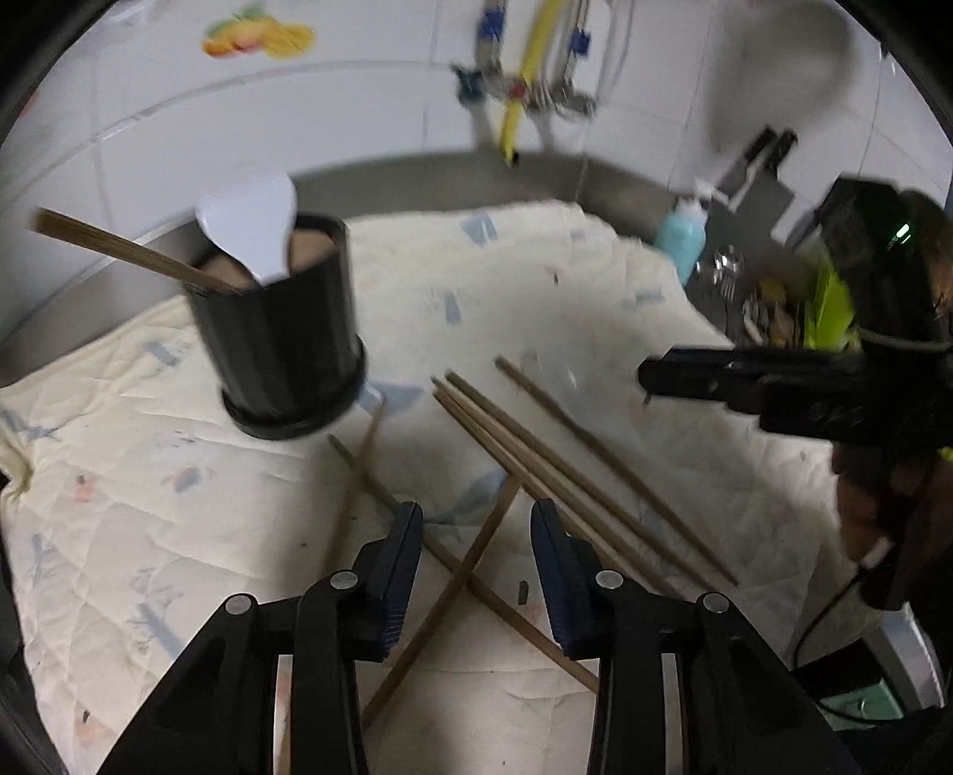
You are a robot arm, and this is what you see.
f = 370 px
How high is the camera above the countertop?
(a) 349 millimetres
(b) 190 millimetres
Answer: (b) 190 millimetres
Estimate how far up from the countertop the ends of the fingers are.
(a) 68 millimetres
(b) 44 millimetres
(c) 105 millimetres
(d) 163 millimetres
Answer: (a) 68 millimetres
